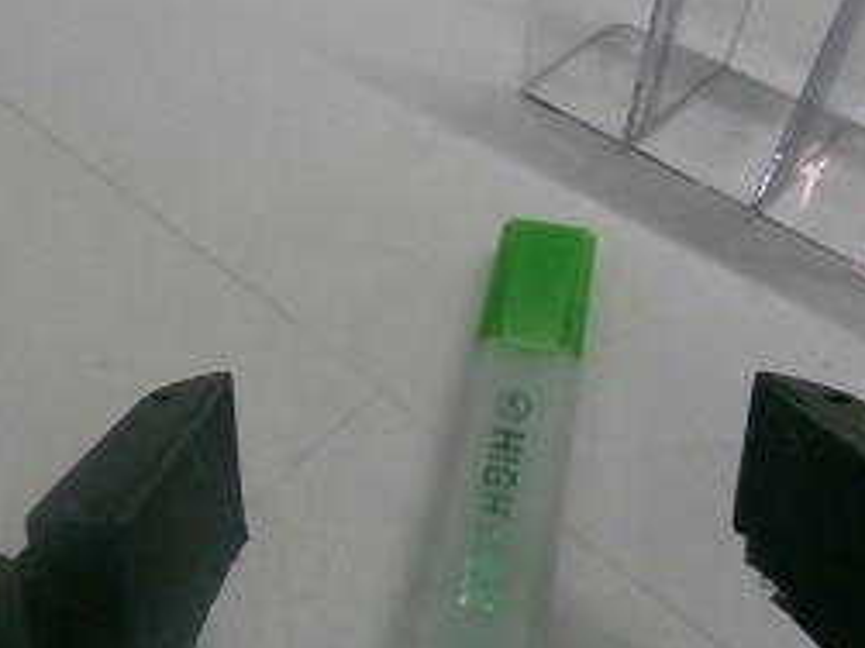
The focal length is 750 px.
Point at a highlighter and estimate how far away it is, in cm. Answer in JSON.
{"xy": [504, 484], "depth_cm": 14.4}
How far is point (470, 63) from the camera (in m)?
0.255
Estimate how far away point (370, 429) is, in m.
0.169
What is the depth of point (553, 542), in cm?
14.1
